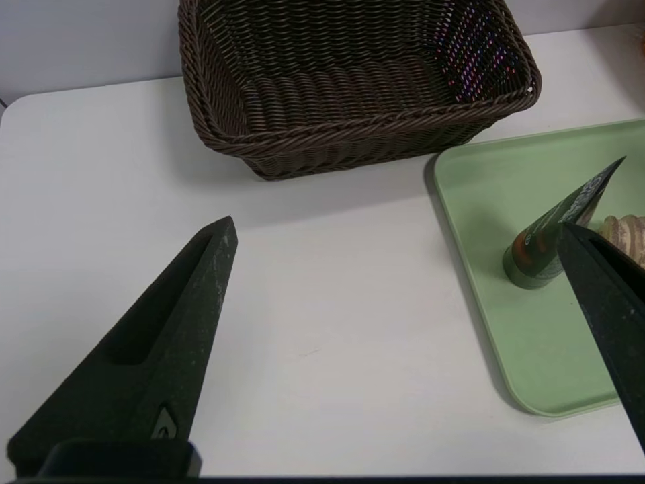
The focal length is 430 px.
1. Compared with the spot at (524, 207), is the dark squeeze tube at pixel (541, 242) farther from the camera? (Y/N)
N
